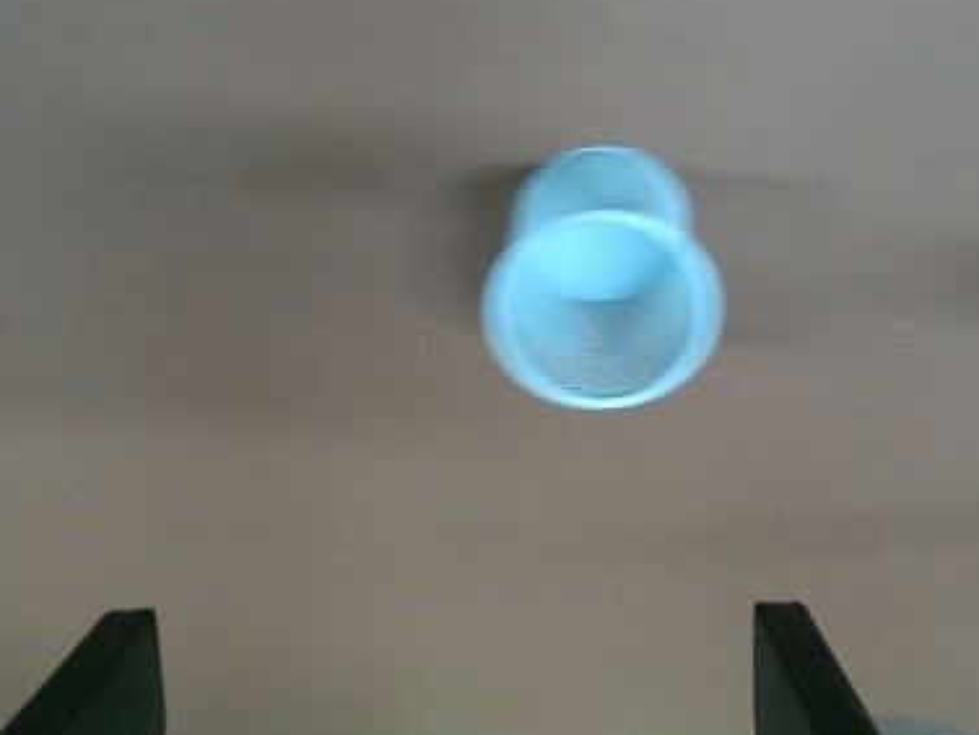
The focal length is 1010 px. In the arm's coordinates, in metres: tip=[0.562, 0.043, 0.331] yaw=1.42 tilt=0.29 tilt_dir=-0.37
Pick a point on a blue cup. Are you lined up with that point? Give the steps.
Blue cup: at (598, 281)
Going straight down, the gripper lands at: (537, 109)
Gap right in the picture ≈ 0.030 m
Gap up in the picture ≈ -0.084 m
Picture right, in the arm's axes = (cos(yaw), sin(yaw)) = (cos(1.42), sin(1.42)) = (0.150, 0.989)
Picture up, in the arm's axes = (-sin(yaw), cos(yaw)) = (-0.989, 0.150)
Move = gap right × picture right + gap up × picture up = 0.030 × (0.150, 0.989) + (-0.084) × (-0.989, 0.150) = (0.088, 0.017) m
New position = tip + move = (0.562, 0.043) + (0.088, 0.017) = (0.650, 0.060) m
Length of the move = √(0.088² + 0.017²) = 0.090 m
Lined up (within 0.02 m)? 0.090 ≥ 0.02, so no
